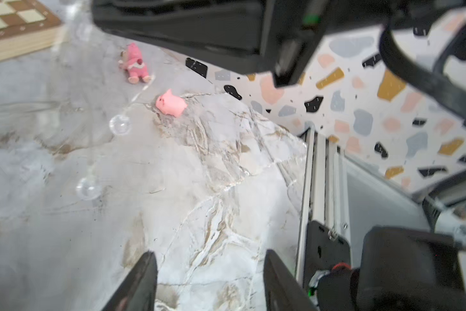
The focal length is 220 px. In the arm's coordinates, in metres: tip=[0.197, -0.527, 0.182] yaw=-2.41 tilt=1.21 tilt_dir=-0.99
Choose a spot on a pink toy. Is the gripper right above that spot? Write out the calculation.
Pink toy: at (171, 103)
Going straight down, the gripper lands at: (148, 304)
Offset right in the image: about -0.015 m (measured in the arm's xy plane; from this camera angle, the point appears right of the landing spot)
Offset up in the image: about 0.238 m
Image right, in the arm's axes = (cos(yaw), sin(yaw)) = (cos(-2.41), sin(-2.41)) = (-0.744, -0.668)
Image up, in the arm's axes = (-sin(yaw), cos(yaw)) = (0.668, -0.744)
Move = offset right * image right + offset up * image up = -0.015 * (-0.744, -0.668) + 0.238 * (0.668, -0.744) = (0.170, -0.167) m
Target = tip + move = (0.197, -0.527) + (0.170, -0.167) = (0.367, -0.694) m
Length of the move = sqrt(0.170^2 + (-0.167)^2) = 0.238 m
Lined up (within 0.02 m)? 0.238 >= 0.02, so no
